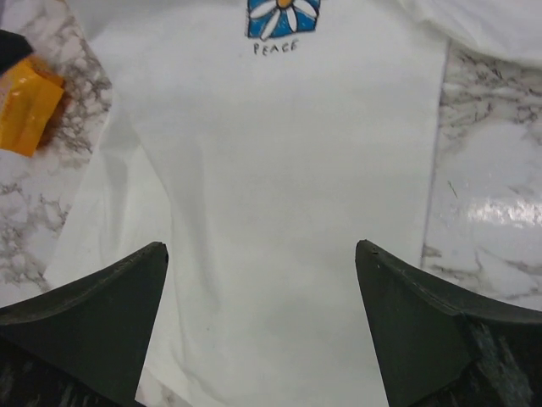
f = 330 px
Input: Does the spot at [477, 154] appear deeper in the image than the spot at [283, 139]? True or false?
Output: False
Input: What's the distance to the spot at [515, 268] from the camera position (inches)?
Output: 8.6 inches
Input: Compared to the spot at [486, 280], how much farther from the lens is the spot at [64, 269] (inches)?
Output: 9.4 inches
